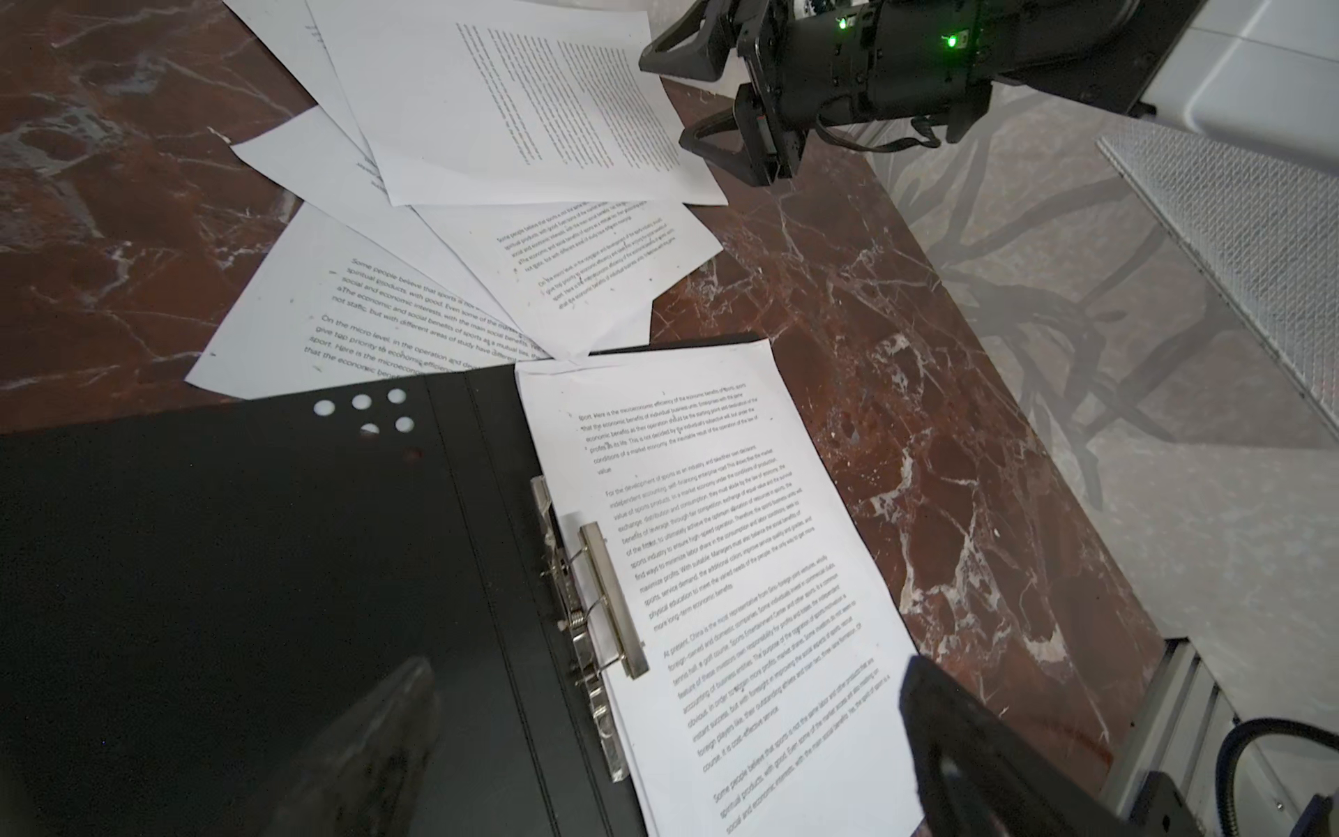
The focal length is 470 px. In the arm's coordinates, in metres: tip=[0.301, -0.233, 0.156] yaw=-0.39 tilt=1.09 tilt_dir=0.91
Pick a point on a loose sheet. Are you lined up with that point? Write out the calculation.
Loose sheet: pixel (347, 311)
Going straight down, the gripper lands at: (509, 710)
Error right in the image ≈ -0.111 m
Error up in the image ≈ 0.166 m
Image right, in the arm's axes = (cos(yaw), sin(yaw)) = (cos(-0.39), sin(-0.39)) = (0.925, -0.380)
Image up, in the arm's axes = (-sin(yaw), cos(yaw)) = (0.380, 0.925)
Move = error right * image right + error up * image up = -0.111 * (0.925, -0.380) + 0.166 * (0.380, 0.925) = (-0.040, 0.196) m
New position = tip + move = (0.301, -0.233) + (-0.040, 0.196) = (0.261, -0.037) m
Distance to move = sqrt((-0.040)^2 + 0.196^2) = 0.200 m
Lined up (within 0.02 m)? 0.200 >= 0.02, so no
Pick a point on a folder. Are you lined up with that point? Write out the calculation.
Folder: pixel (217, 579)
Going straight down, the gripper lands at: (509, 710)
Error right in the image ≈ -0.115 m
Error up in the image ≈ 0.039 m
Image right, in the arm's axes = (cos(yaw), sin(yaw)) = (cos(-0.39), sin(-0.39)) = (0.925, -0.380)
Image up, in the arm's axes = (-sin(yaw), cos(yaw)) = (0.380, 0.925)
Move = error right * image right + error up * image up = -0.115 * (0.925, -0.380) + 0.039 * (0.380, 0.925) = (-0.092, 0.080) m
New position = tip + move = (0.301, -0.233) + (-0.092, 0.080) = (0.209, -0.153) m
Distance to move = sqrt((-0.092)^2 + 0.080^2) = 0.122 m
Lined up (within 0.02 m)? 0.122 >= 0.02, so no
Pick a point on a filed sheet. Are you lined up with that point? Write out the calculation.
Filed sheet: pixel (724, 579)
Going straight down, the gripper lands at: (509, 710)
Error right in the image ≈ 0.114 m
Error up in the image ≈ 0.063 m
Image right, in the arm's axes = (cos(yaw), sin(yaw)) = (cos(-0.39), sin(-0.39)) = (0.925, -0.380)
Image up, in the arm's axes = (-sin(yaw), cos(yaw)) = (0.380, 0.925)
Move = error right * image right + error up * image up = 0.114 * (0.925, -0.380) + 0.063 * (0.380, 0.925) = (0.129, 0.015) m
New position = tip + move = (0.301, -0.233) + (0.129, 0.015) = (0.430, -0.218) m
Distance to move = sqrt(0.129^2 + 0.015^2) = 0.130 m
Lined up (within 0.02 m)? 0.130 >= 0.02, so no
